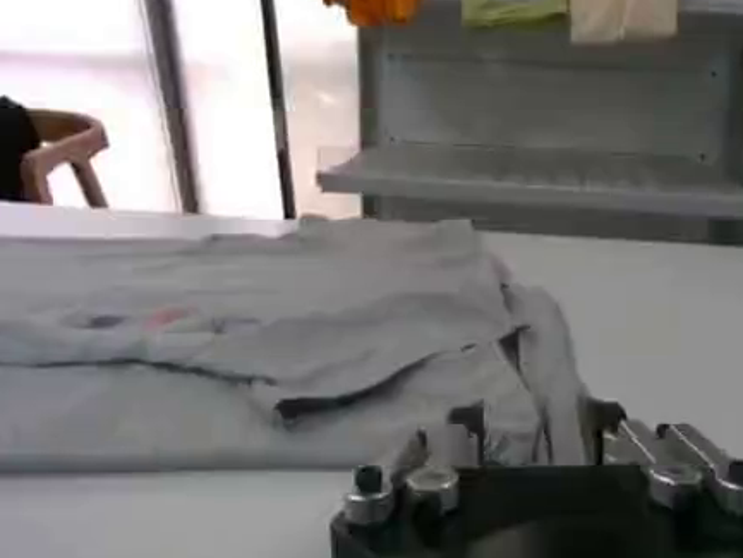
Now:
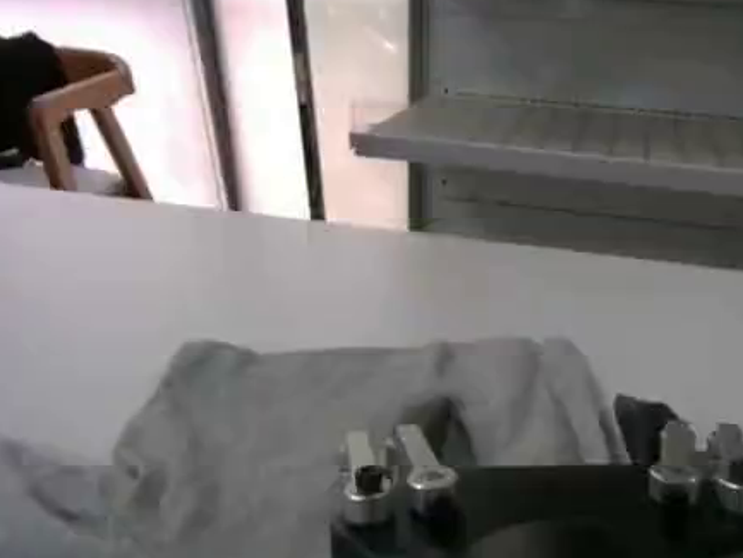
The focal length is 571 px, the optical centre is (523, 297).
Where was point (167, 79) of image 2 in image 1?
[135, 136]
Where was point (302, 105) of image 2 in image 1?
[280, 152]
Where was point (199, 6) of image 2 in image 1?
[169, 72]
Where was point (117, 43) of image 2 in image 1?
[91, 105]
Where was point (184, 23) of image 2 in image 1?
[153, 87]
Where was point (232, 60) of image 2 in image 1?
[198, 119]
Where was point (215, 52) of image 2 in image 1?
[182, 111]
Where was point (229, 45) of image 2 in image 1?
[195, 105]
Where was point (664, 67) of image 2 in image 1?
[570, 116]
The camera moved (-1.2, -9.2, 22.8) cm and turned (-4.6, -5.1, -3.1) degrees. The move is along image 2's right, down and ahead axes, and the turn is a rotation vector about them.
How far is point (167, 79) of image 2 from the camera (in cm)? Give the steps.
Match in image 1: (135, 136)
Lens distortion: small
With the camera's turn undone = (135, 136) rotated by (4.6, 5.1, 3.1) degrees = (206, 76)
Shift in x = 206 - 167 = 39 px
Pixels from centre = 206 - 523 = -317 px
Depth = (focal length * move right - pixels from centre * move ahead) / shift = (571 * (-1.2) - (-317) * 22.8) / 39 = (-685.2 - (-7227.6)) / 39 = 6542.4 / 39 = 167.8 cm
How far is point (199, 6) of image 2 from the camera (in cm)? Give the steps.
Match in image 1: (169, 72)
Lens distortion: small
With the camera's turn undone = (169, 72) rotated by (4.6, 5.1, 3.1) degrees = (238, 12)
Shift in x = 238 - 199 = 39 px
Pixels from centre = 238 - 523 = -285 px
Depth = (focal length * move right - pixels from centre * move ahead) / shift = (571 * (-1.2) - (-285) * 22.8) / 39 = (-685.2 - (-6498)) / 39 = 5812.8 / 39 = 149.0 cm
